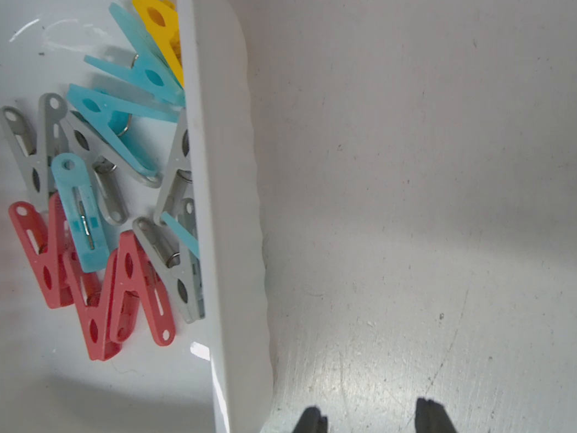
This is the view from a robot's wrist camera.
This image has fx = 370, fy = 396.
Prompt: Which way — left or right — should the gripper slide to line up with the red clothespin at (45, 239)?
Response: left

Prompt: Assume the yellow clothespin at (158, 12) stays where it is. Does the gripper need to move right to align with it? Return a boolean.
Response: false

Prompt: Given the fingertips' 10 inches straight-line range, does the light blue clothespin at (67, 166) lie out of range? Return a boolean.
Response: false

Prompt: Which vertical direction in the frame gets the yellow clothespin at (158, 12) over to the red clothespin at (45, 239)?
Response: down

